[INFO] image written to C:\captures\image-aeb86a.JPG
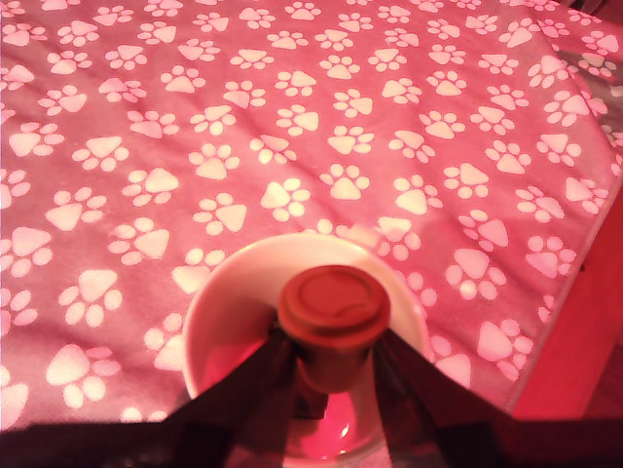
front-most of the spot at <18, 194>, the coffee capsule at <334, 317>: the coffee capsule at <334, 317>
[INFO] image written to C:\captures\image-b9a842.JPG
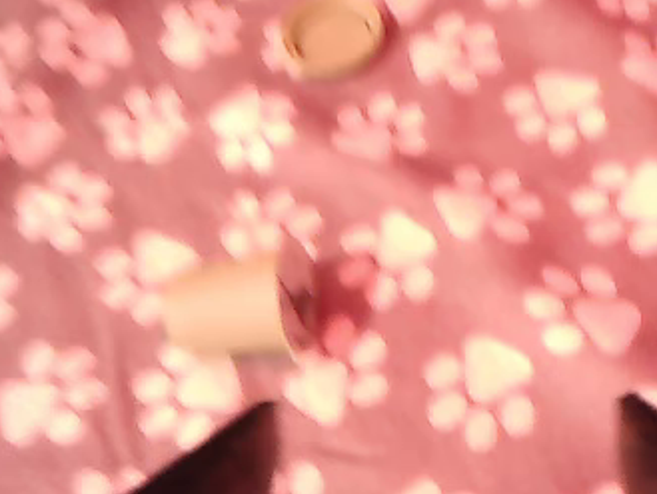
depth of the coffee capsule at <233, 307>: 25.5 centimeters
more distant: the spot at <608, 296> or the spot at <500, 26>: the spot at <500, 26>
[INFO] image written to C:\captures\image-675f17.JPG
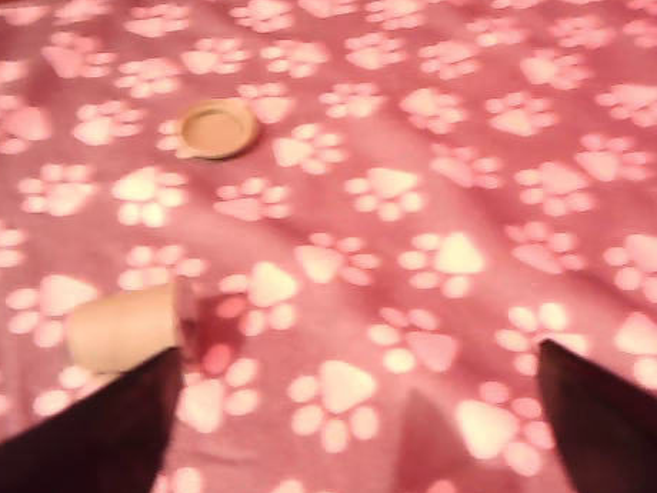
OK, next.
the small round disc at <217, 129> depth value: 31.1 centimeters
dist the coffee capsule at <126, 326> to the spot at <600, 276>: 18.5 centimeters
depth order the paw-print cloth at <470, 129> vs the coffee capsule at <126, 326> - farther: the paw-print cloth
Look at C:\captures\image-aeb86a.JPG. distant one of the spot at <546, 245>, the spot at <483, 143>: the spot at <483, 143>
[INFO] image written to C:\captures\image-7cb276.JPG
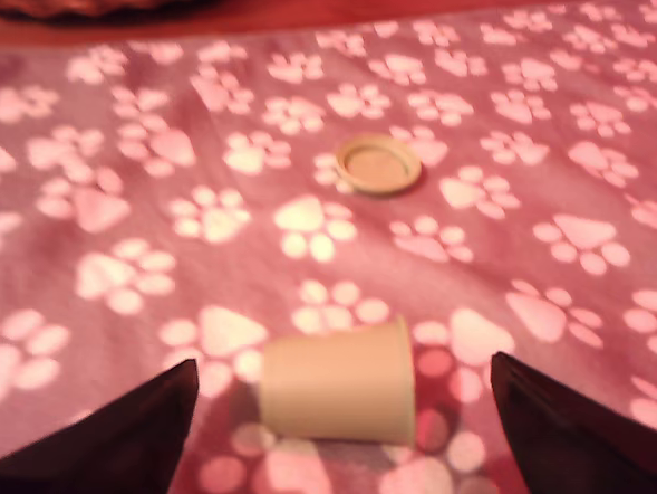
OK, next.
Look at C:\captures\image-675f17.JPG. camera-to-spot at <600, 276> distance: 26.5 centimeters
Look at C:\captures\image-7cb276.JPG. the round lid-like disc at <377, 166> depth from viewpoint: 22.5 centimeters
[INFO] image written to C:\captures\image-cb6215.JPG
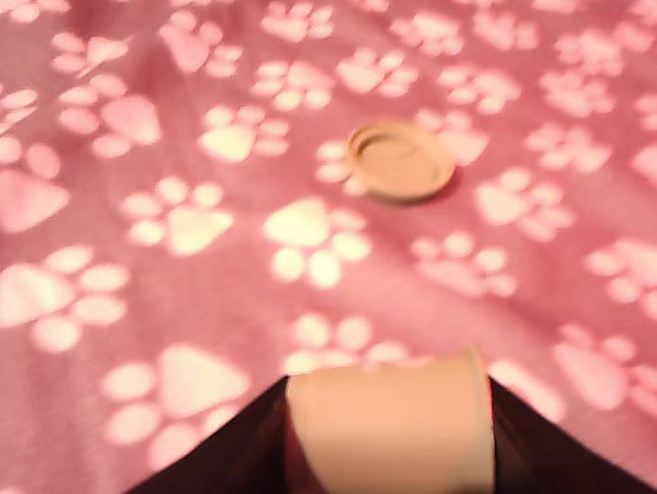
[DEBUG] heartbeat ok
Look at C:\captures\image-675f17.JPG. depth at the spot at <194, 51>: 35.2 centimeters
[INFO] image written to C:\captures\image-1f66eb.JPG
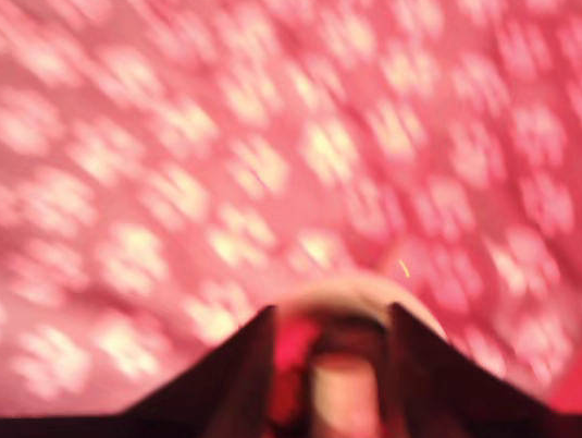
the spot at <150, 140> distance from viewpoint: 28.2 centimeters
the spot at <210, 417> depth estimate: 7.8 centimeters
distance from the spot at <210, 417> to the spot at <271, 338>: 3.5 centimeters
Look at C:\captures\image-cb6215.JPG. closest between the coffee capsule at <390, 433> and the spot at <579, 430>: the coffee capsule at <390, 433>
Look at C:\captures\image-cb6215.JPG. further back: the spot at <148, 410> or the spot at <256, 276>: the spot at <256, 276>
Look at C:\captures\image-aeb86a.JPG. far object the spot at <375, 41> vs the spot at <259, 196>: the spot at <375, 41>
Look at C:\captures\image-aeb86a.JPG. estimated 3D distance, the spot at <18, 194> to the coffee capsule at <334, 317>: 24.6 centimeters
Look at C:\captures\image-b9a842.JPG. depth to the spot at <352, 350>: 26.9 centimeters
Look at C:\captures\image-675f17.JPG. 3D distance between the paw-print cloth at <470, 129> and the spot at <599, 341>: 12.3 centimeters
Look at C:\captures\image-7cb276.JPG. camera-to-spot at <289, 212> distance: 20.1 centimeters
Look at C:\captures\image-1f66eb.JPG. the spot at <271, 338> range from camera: 11.2 centimeters
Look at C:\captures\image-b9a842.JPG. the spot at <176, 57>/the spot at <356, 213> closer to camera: the spot at <356, 213>
